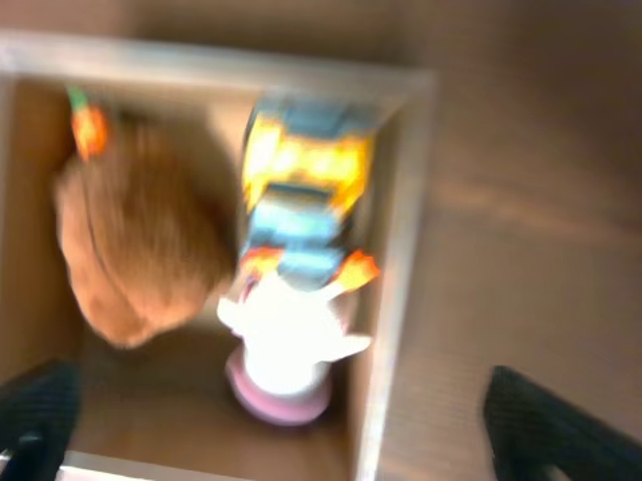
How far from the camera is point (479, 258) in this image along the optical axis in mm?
289

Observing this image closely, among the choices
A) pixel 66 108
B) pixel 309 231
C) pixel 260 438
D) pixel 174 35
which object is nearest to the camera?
pixel 309 231

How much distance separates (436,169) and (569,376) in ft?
0.523

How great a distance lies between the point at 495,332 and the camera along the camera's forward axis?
0.293 metres

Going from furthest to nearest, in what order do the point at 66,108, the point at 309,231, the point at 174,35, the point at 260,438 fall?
the point at 174,35, the point at 260,438, the point at 66,108, the point at 309,231

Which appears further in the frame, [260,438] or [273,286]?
[260,438]

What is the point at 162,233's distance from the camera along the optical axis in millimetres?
206

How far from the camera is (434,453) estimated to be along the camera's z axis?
299mm

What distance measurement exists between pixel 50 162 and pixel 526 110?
0.281 m

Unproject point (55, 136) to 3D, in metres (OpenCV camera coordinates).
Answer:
(-0.143, -0.056, 0.219)

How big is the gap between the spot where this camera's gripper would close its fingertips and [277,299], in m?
0.116

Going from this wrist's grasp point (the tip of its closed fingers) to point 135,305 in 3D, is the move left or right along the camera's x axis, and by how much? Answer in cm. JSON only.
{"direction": "left", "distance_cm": 8.0}

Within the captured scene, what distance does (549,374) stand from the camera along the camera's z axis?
0.297m

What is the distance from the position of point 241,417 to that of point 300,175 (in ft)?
0.518

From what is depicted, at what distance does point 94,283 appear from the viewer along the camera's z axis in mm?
193

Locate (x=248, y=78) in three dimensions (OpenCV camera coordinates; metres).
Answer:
(-0.032, -0.072, 0.189)

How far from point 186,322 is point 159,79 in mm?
161

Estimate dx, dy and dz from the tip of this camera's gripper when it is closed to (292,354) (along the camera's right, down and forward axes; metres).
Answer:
(-0.005, 0.024, 0.128)

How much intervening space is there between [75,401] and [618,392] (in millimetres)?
327

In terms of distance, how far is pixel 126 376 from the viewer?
11.13 inches

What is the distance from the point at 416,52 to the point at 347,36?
0.145 ft

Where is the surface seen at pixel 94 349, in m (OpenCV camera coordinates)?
(-0.154, 0.074, 0.280)

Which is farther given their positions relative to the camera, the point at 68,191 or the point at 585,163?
the point at 585,163

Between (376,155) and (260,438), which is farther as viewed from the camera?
(376,155)

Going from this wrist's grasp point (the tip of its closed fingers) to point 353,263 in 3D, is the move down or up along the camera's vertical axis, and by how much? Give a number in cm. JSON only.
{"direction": "up", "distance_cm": 2.3}

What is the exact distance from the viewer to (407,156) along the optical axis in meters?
0.282

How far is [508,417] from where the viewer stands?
0.292 feet
